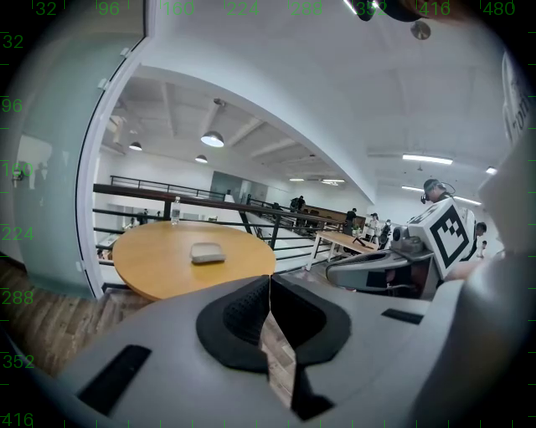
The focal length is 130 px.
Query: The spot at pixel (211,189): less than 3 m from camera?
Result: No
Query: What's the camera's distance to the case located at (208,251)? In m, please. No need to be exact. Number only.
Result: 0.6
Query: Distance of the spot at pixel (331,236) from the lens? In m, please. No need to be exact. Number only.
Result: 2.2
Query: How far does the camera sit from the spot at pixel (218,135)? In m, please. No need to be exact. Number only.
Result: 2.5
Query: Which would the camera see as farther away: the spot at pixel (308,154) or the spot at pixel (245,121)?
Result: spot at pixel (308,154)
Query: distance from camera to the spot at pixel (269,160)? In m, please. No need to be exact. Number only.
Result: 6.5
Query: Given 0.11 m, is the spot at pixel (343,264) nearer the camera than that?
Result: No
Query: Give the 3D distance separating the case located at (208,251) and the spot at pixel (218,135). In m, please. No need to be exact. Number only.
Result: 2.8
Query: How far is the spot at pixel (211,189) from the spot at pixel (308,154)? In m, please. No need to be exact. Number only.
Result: 5.0
